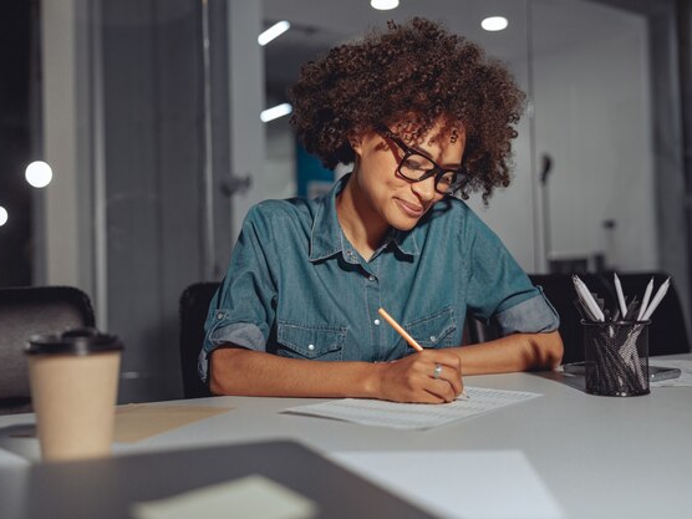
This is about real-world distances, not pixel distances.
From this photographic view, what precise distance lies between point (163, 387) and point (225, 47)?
1.48m

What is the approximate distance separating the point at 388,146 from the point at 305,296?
1.07ft

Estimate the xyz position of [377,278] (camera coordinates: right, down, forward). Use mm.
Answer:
(62, 37, 1492)

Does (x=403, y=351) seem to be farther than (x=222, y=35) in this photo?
No

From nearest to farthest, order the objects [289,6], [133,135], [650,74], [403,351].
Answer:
[403,351] < [133,135] < [289,6] < [650,74]

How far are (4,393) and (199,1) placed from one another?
2.37m

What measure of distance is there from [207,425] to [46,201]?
87.6 inches

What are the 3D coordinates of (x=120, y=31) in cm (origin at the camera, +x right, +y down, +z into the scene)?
(-91, -92, 306)

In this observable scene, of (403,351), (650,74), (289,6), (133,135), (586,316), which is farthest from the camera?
(650,74)

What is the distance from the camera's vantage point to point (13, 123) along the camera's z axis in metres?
2.83

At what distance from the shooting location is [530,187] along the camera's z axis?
14.1 ft

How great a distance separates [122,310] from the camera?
3056 millimetres

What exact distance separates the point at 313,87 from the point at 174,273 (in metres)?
1.73

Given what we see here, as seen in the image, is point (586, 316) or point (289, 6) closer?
point (586, 316)

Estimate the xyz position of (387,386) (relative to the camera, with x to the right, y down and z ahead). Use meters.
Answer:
(0.06, 0.18, 1.05)

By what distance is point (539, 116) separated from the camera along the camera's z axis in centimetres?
451

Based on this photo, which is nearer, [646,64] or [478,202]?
[478,202]

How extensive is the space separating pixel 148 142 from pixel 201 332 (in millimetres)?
1865

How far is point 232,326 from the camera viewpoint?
1.29 m

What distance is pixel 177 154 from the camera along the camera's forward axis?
3185 millimetres

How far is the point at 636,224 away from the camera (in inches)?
186

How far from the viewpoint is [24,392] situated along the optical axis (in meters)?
1.27

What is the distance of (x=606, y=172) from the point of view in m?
4.75
